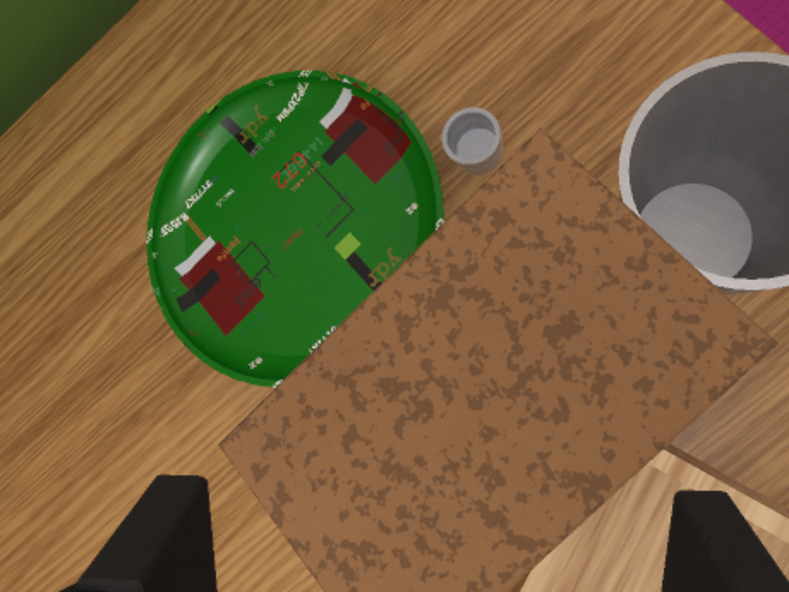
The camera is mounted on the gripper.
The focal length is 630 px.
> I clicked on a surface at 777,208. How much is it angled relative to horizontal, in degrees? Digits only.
85
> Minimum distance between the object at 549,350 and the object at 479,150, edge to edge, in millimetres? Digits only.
68
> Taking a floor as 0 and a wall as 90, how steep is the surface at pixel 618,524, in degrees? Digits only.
0
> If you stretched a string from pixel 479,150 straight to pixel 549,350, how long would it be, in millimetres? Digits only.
240
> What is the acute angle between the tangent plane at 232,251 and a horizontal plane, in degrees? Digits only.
0
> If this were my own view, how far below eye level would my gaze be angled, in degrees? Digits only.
72
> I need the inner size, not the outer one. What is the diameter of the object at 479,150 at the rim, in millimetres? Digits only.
27
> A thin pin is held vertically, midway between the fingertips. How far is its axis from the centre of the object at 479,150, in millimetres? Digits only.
154
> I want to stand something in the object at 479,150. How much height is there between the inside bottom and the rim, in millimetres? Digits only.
22
